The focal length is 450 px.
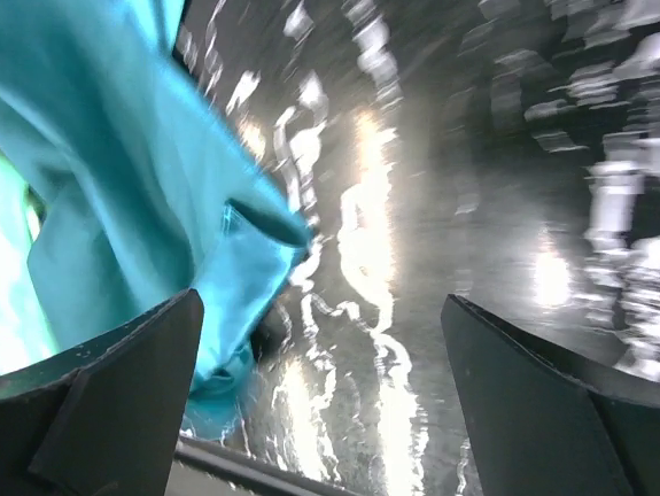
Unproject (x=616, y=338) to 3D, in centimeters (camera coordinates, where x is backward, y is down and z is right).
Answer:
(-20.5, 4.1, 13.1)

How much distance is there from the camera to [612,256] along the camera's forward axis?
193mm

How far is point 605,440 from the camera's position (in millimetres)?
63

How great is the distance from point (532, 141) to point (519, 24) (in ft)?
0.15

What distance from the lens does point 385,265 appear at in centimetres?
24.6

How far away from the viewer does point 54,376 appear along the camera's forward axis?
0.263 ft

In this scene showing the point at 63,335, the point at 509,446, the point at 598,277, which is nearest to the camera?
the point at 509,446

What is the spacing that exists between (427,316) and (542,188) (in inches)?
3.52

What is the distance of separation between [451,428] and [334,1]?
24.0 centimetres

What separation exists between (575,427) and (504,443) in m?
0.03

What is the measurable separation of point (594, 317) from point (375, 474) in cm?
18.7

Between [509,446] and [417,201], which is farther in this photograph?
[417,201]

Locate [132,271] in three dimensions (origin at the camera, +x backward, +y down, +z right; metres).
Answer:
(-0.286, 0.015, -0.127)

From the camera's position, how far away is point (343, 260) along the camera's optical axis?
257mm

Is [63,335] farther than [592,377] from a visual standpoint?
Yes

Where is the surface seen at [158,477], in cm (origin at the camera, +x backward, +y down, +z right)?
(-11.2, 5.8, -4.3)

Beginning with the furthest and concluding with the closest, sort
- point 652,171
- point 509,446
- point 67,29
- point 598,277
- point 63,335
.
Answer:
point 63,335
point 67,29
point 598,277
point 652,171
point 509,446

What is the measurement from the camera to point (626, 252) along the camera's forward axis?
0.19m

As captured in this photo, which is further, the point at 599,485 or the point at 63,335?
the point at 63,335

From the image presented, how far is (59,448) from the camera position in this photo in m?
0.07

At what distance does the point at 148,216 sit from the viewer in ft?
0.94

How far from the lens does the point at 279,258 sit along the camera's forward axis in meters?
0.27

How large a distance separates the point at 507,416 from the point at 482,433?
0.72 inches
